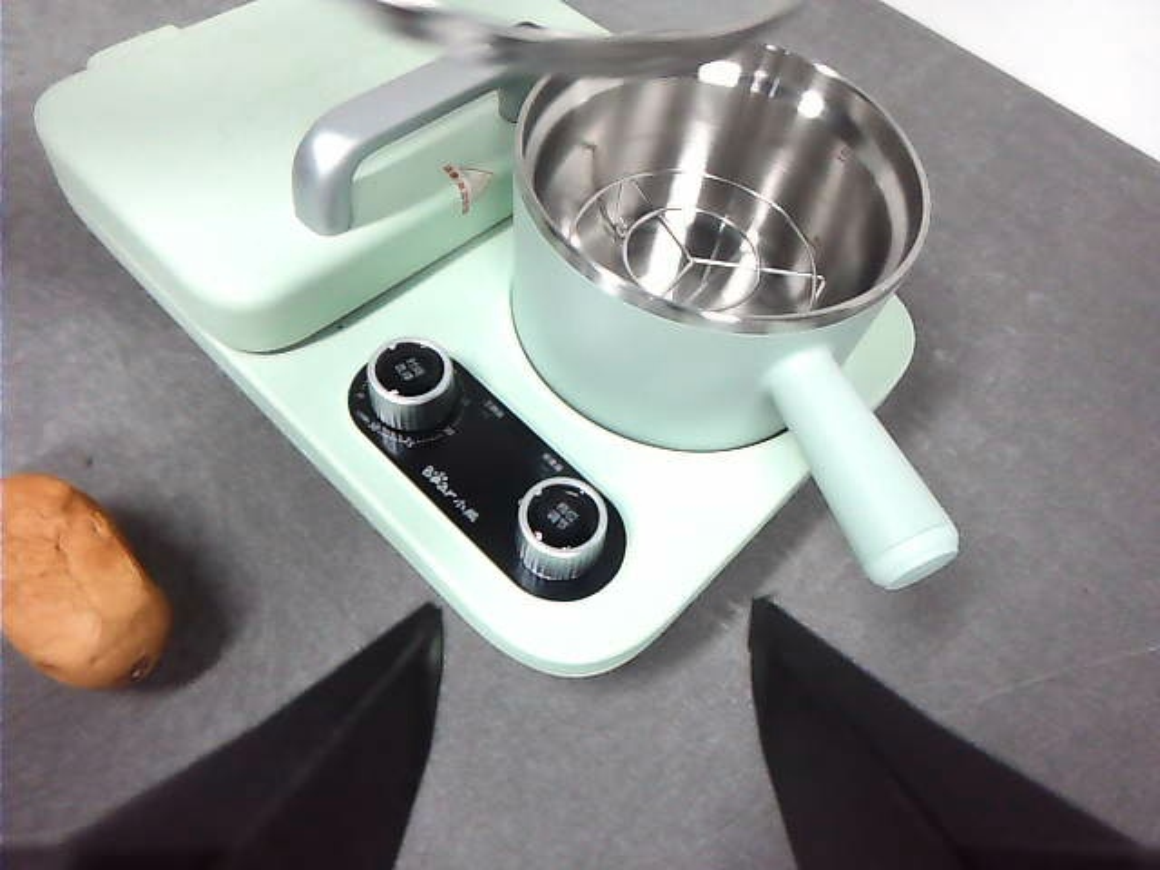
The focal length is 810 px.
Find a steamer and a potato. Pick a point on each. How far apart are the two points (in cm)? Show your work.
Steamer: pixel (716, 252), depth ≈ 36.6 cm
Potato: pixel (73, 580), depth ≈ 29.4 cm
Difference in the image plane ≈ 27.6 cm
Depth difference = 36.6 - 29.4 = 7.2 cm
Straight-line distance = sqrt(difference in the image plane^2 + depth difference^2) = sqrt(27.6^2 + 7.2^2) = 28.5 cm
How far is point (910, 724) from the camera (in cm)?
8.5
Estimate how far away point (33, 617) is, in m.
0.287
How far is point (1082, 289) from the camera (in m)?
0.513
